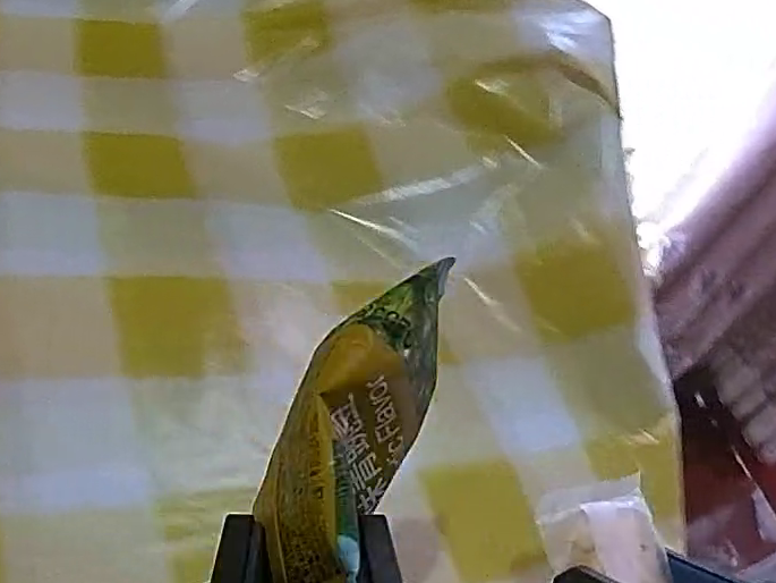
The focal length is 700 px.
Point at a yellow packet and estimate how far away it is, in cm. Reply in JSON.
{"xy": [371, 377], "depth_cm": 11.0}
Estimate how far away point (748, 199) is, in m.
0.953
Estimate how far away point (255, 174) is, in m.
0.395
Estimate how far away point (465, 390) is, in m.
0.334
